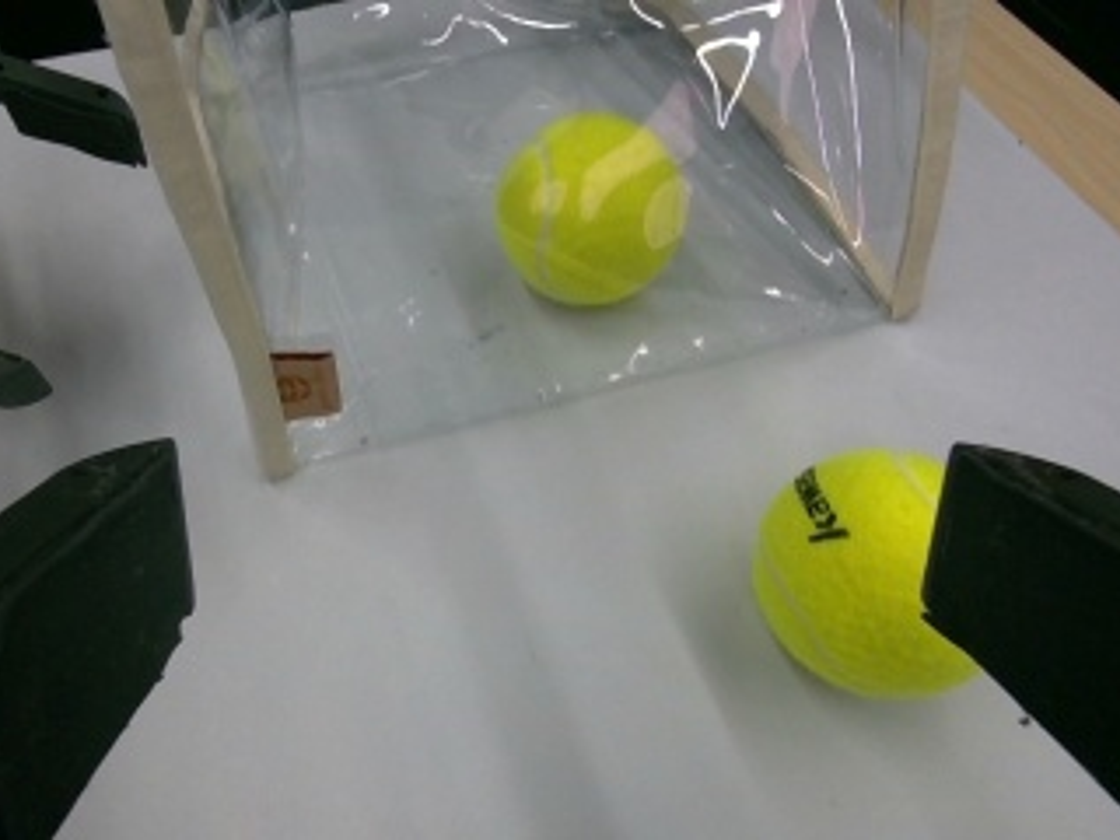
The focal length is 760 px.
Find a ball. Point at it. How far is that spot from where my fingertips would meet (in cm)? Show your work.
Where the fingertips would meet: pixel (552, 463), depth ≈ 11.2 cm
Ball: pixel (859, 572), depth ≈ 18.3 cm
Forward = object depth - fingertip depth = 18.3 - 11.2 = 7.1 cm
Right of the fingertips ≈ 8.0 cm
Down from the fingertips ≈ 3.1 cm
Straight-line distance = sqrt(forward^2 + right^2 + down^2) = sqrt(7.1^2 + 8.0^2 + 3.1^2) = 11.1 cm
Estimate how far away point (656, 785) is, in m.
0.209
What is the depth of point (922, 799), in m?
0.208
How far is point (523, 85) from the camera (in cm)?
36.1
